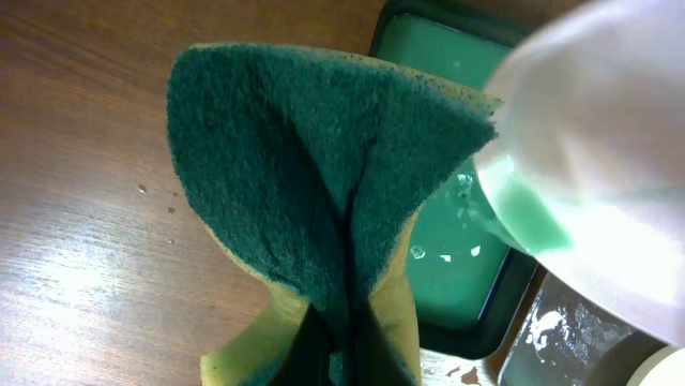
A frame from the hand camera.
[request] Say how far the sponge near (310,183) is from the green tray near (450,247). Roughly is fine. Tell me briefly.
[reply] Roughly 10 inches in a straight line.
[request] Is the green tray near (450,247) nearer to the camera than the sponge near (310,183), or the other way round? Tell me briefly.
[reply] That would be the sponge.
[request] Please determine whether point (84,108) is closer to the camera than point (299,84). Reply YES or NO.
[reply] NO
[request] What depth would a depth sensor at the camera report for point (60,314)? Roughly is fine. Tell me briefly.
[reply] Around 13 inches.
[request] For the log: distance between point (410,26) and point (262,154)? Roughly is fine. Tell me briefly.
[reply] Close to 10 inches.
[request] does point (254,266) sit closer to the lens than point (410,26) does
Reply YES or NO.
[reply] YES
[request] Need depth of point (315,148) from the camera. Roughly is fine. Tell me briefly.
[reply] Looks like 3 inches.
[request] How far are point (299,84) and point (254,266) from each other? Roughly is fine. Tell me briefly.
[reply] That's roughly 2 inches.
